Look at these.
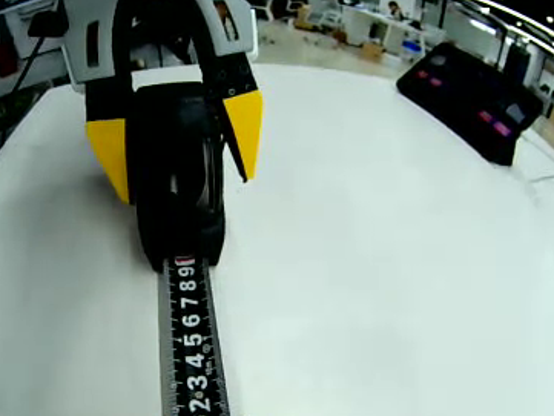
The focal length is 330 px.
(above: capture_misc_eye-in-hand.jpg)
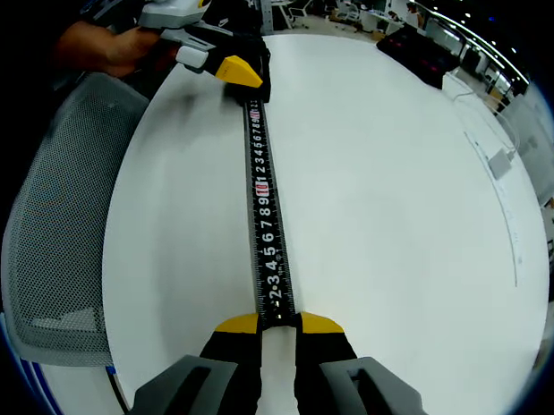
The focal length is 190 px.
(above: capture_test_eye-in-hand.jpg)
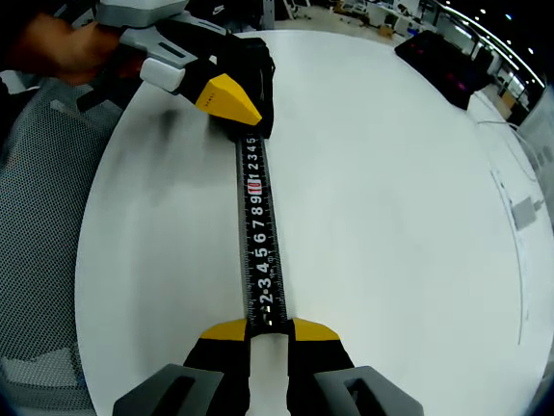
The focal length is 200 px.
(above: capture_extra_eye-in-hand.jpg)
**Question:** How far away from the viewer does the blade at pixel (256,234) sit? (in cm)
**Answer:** 12.2

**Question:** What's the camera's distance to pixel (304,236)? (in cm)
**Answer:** 14.7

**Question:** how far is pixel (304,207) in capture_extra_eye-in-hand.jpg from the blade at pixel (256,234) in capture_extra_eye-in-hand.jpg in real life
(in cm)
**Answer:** 5.0

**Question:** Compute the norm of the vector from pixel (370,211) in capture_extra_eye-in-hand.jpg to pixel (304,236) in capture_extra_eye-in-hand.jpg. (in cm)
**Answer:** 6.0

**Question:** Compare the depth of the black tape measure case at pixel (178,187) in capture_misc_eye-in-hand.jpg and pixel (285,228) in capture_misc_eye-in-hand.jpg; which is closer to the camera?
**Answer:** black tape measure case at pixel (178,187) in capture_misc_eye-in-hand.jpg

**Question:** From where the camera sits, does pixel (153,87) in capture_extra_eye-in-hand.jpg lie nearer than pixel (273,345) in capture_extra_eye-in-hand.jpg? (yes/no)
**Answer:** No.

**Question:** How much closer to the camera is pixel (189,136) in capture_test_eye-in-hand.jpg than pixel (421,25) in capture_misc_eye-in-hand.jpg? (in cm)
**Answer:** 340.0

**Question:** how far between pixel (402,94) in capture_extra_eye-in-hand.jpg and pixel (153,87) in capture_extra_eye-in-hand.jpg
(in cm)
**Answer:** 39.7

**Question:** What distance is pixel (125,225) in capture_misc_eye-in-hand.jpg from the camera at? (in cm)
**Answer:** 19.7

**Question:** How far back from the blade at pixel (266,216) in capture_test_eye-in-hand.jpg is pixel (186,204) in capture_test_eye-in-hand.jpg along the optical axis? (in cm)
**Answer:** 3.2

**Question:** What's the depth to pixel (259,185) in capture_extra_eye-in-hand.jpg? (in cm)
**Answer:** 14.0

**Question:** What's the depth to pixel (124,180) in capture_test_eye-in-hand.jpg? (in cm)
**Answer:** 18.4

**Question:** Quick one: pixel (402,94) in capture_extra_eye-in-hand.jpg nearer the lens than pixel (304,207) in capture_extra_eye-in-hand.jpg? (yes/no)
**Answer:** No.

